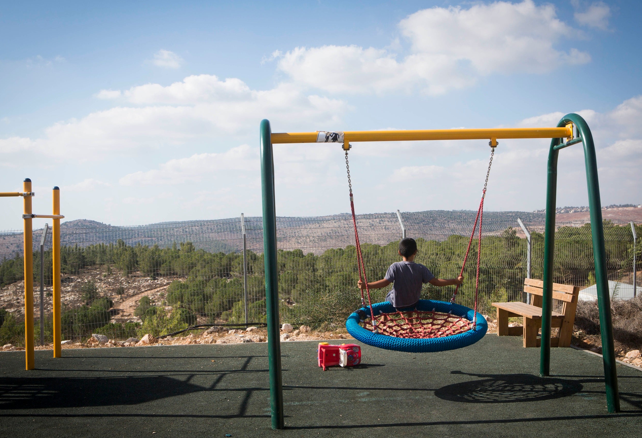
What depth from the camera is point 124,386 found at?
4699mm

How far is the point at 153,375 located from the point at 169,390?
2.25ft

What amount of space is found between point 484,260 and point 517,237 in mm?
845

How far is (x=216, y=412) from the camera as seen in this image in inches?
152

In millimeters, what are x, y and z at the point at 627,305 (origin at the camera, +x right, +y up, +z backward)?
(4840, -1369, -7064)

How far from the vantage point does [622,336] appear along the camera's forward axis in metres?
6.04

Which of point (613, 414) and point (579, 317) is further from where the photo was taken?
point (579, 317)

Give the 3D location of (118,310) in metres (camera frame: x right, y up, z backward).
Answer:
(-3.86, -1.75, -8.38)

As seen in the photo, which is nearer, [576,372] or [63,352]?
[576,372]

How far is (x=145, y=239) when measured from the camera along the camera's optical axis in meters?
8.35

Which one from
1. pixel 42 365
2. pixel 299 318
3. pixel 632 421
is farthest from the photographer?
pixel 299 318

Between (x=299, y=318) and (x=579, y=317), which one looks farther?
(x=299, y=318)

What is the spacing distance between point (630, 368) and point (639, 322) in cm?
147

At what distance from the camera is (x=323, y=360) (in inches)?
202

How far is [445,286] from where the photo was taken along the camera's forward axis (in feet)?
30.0

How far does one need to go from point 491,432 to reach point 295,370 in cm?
237

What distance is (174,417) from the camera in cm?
378

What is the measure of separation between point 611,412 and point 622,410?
14 centimetres

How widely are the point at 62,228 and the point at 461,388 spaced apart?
25.0ft

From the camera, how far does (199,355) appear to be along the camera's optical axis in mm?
6006

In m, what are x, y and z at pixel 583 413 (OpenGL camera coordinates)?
(2.17, -1.61, -3.71)

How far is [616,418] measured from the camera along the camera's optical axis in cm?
357

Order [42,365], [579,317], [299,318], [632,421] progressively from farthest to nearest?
[299,318] → [579,317] → [42,365] → [632,421]
